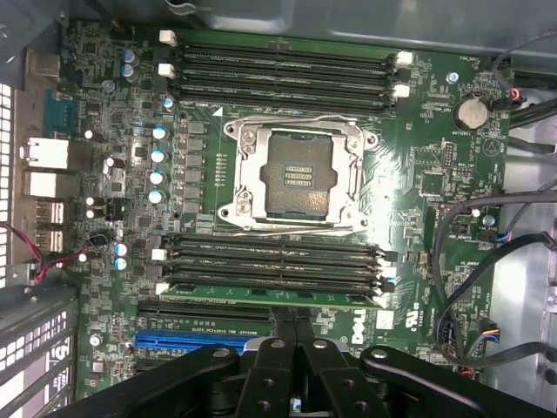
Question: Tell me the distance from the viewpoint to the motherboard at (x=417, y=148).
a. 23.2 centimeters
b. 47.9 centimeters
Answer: a

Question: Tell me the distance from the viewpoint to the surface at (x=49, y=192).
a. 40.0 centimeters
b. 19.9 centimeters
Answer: b

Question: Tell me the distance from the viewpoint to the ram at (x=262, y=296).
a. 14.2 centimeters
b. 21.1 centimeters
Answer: b

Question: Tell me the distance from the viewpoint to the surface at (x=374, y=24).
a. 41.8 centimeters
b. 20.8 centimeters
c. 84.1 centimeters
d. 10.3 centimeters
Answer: b

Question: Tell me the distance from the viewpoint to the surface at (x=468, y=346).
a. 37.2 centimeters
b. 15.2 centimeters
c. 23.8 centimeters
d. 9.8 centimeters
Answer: c

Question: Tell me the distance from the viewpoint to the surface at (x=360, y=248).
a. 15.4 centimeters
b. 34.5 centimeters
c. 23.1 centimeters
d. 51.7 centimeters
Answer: c

